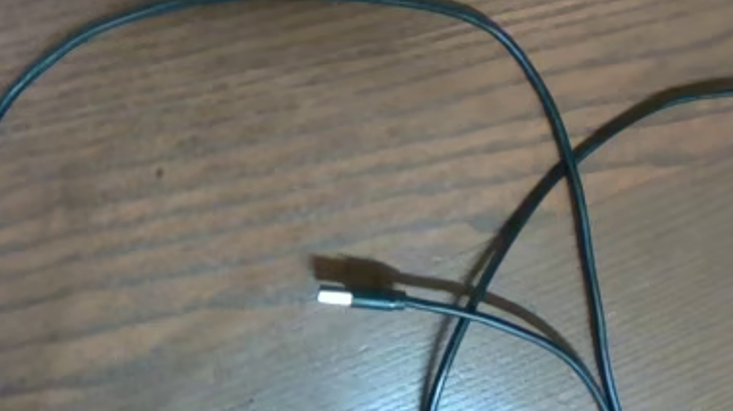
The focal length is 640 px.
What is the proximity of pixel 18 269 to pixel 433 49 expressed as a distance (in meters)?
0.18

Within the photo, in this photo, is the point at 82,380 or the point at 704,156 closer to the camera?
the point at 82,380

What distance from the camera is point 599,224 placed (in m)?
0.28

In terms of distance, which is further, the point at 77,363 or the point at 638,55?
the point at 638,55

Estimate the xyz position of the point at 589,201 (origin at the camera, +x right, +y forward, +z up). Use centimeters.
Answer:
(10.2, 27.8, 0.2)

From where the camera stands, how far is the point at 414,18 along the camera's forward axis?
27.4 centimetres

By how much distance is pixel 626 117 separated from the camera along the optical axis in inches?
11.03

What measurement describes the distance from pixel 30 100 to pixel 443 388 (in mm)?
199

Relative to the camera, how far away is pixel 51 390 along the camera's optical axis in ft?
0.85

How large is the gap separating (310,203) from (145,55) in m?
0.09

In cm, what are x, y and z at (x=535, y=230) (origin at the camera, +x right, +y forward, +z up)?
(7.6, 27.6, -1.1)

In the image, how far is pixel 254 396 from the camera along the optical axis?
0.871ft

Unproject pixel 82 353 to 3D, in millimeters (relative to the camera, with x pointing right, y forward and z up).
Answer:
(-108, 261, -57)

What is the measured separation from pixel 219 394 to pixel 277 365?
2.5 cm

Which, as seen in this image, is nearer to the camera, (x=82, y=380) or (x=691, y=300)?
(x=82, y=380)

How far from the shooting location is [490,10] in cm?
27.7

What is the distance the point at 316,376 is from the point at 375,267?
0.05m

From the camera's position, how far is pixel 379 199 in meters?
0.27

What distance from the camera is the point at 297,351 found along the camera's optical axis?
267 mm

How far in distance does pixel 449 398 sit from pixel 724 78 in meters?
0.20

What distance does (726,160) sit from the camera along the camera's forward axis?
28.4 centimetres
